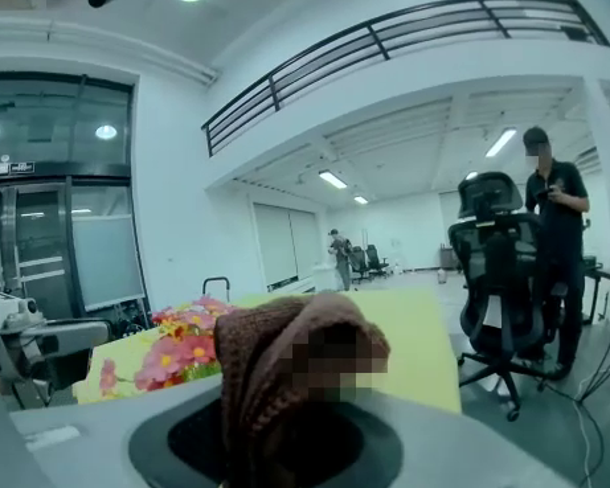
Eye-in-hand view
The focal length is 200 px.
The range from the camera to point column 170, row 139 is two hundred seventy centimetres.
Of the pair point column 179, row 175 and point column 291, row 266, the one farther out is point column 291, row 266.
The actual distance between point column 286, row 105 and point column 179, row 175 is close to one hundred ninety-five centimetres.
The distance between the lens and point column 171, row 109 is two hundred seventy-four centimetres.
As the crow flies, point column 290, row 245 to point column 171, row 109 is four hundred twenty-two centimetres.
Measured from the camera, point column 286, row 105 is two hundred forty-nine centimetres away.
